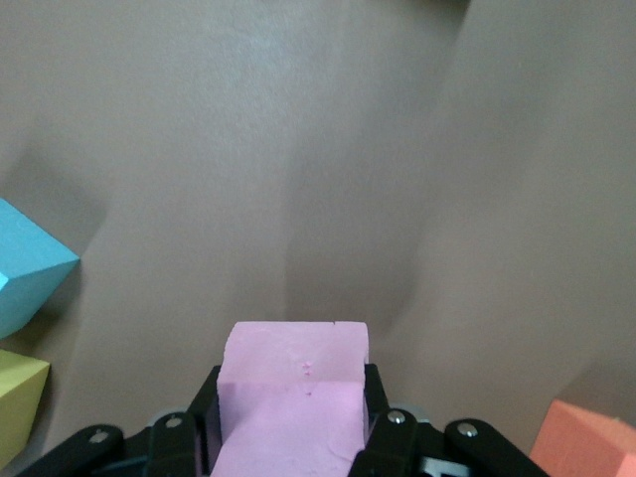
[request] Which is at a greater distance from the camera, pixel x=397, y=387 or the mauve-pink block at x=294, y=383?
[reply] Pixel x=397, y=387.
[request] Which is at a greater distance from the camera, pixel x=9, y=293 or pixel x=10, y=165?
[reply] Pixel x=10, y=165.
[request] Which is at a greater distance from the camera, pixel x=545, y=429 or pixel x=18, y=85?
[reply] Pixel x=545, y=429.
[request] How far apart are pixel x=486, y=181 and the mauve-pink block at x=294, y=383 in real space, point to point?
[reply] 18.5 centimeters.
[request] From this vantage point, how far off is pixel x=486, y=181?
[reply] 25.0 centimeters.
